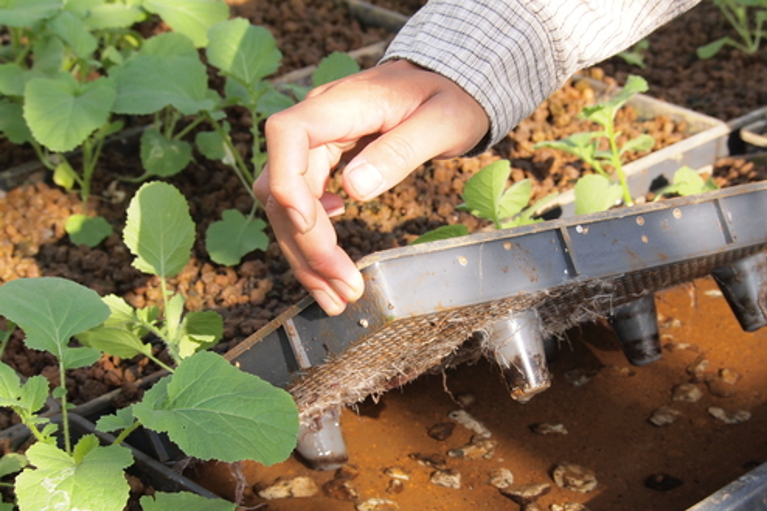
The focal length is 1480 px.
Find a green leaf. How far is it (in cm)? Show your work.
Pixel: (221, 412)
Opposite edges: (146, 393), (297, 432)
Apparent size = √((297 − 146)² + (432 − 393)²) = 156 px
Actual size ≈ 8.1 cm
Distance = focal length × actual size ÷ apparent size = 1480 × 8.1 ÷ 156 = 76.8 cm
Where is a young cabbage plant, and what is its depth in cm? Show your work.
Pixel: (261, 103)
Opposite edges: (227, 264), (261, 28)
Apparent size = √((261 − 227)² + (264 − 28)²) = 238 px
Actual size ≈ 17.4 cm
Distance = focal length × actual size ÷ apparent size = 1480 × 17.4 ÷ 238 = 108.2 cm
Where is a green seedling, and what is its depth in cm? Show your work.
Pixel: (612, 193)
Opposite edges: (573, 196), (713, 180)
Apparent size = √((713 − 573)² + (196 − 180)²) = 141 px
Actual size ≈ 9.6 cm
Distance = focal length × actual size ÷ apparent size = 1480 × 9.6 ÷ 141 = 100.8 cm
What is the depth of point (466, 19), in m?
0.82
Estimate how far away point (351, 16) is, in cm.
145.3
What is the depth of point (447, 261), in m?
0.76
